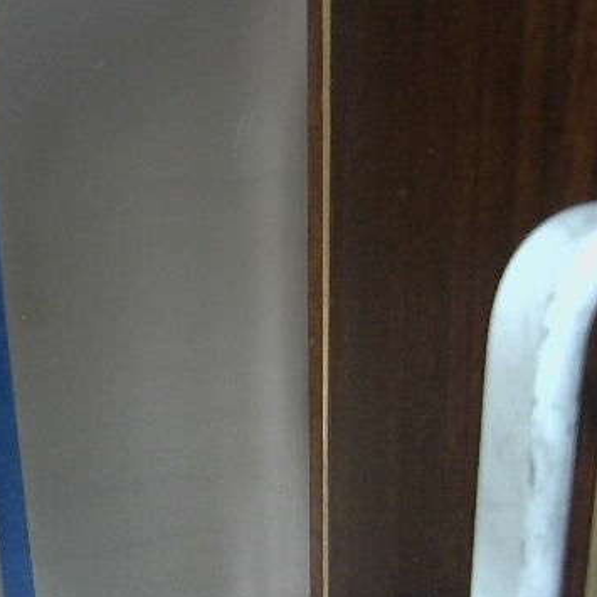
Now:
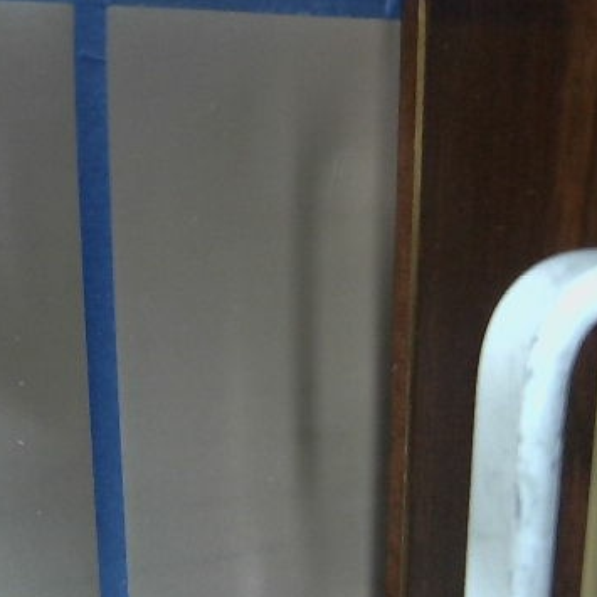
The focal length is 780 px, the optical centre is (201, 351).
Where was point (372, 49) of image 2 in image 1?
[275, 0]
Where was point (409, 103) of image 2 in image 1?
[315, 59]
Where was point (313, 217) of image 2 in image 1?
[217, 184]
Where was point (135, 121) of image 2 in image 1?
[14, 83]
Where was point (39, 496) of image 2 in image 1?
out of view
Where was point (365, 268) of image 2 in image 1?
[276, 237]
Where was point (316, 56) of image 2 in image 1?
[214, 8]
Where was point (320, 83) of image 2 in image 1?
[219, 38]
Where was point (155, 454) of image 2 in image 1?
[56, 440]
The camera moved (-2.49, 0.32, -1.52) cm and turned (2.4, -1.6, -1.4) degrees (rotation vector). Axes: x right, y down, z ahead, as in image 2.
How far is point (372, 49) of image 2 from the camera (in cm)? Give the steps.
Match in image 1: (275, 0)
Lens distortion: small
With the camera's turn undone = (275, 0) rotated by (-2.4, 1.6, 1.4) degrees = (304, 40)
Shift in x = 304 - 372 = -68 px
Pixels from centre = 304 - 201 = 103 px
Depth = (focal length × move right - pixels from centre × move ahead) / shift = (780 × (-2.49) - 103 × (-1.52)) / (-68) = (-1942.2 - (-156.56)) / (-68) = -1785.64 / (-68) = 26.3 cm
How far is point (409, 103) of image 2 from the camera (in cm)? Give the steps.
Match in image 1: (315, 59)
Lens distortion: small
With the camera's turn undone = (315, 59) rotated by (-2.4, 1.6, 1.4) degrees = (342, 98)
Shift in x = 342 - 409 = -67 px
Pixels from centre = 342 - 201 = 141 px
Depth = (focal length × move right - pixels from centre × move ahead) / shift = (780 × (-2.49) - 141 × (-1.52)) / (-67) = (-1942.2 - (-214.32)) / (-67) = -1727.88 / (-67) = 25.8 cm
